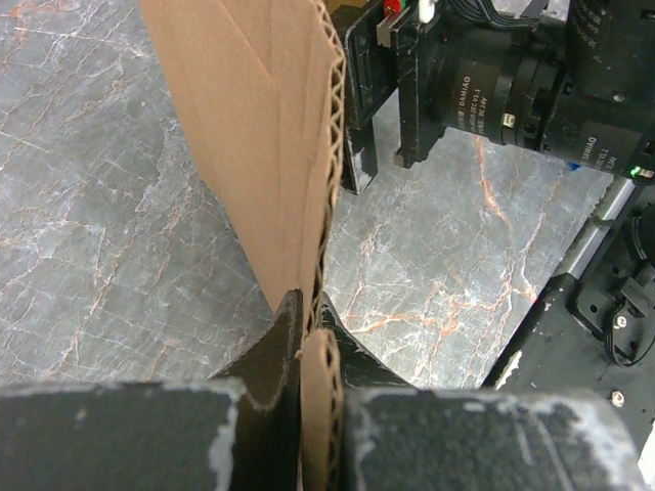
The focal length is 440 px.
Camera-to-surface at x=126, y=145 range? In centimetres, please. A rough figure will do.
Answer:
The distance between the lens and the surface at x=126, y=145 is 29 centimeters.
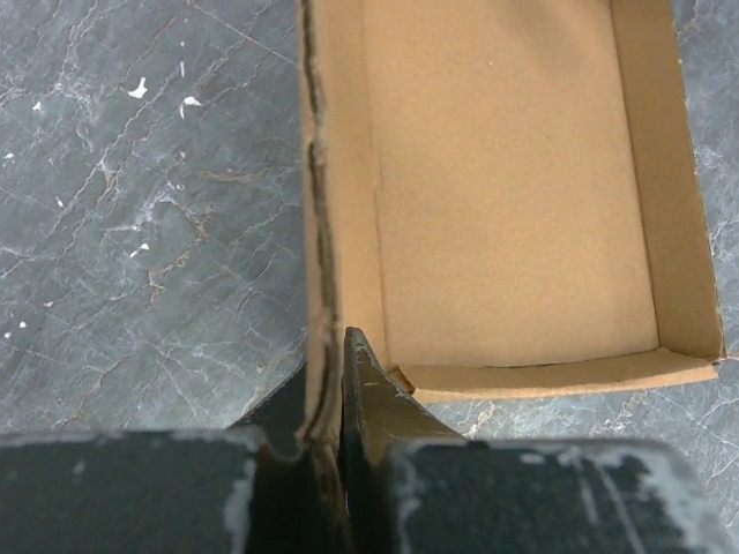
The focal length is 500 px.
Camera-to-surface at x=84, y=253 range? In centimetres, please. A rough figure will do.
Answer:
The distance between the lens and the surface at x=84, y=253 is 21 centimeters.
